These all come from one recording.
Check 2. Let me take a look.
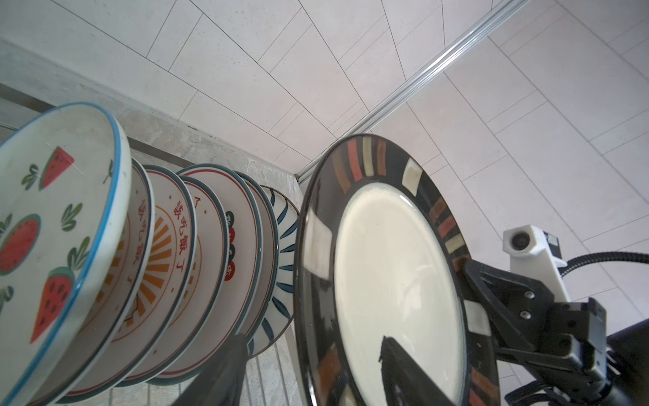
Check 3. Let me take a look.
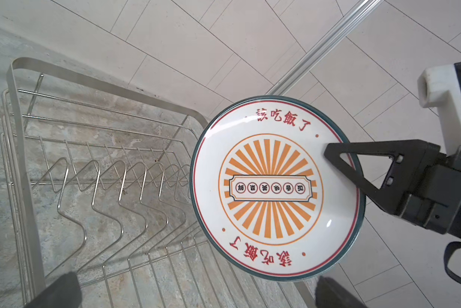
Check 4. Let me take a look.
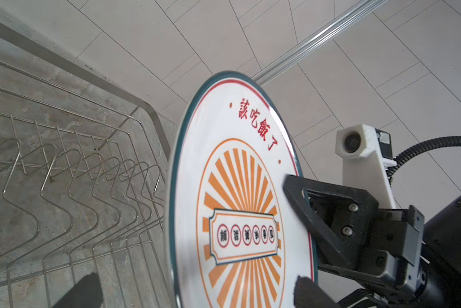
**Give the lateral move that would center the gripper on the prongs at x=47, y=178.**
Left by 18.5 cm.

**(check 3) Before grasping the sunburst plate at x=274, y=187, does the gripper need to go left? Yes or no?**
No.

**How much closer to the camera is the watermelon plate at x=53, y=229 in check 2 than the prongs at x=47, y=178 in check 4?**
16.8 cm.

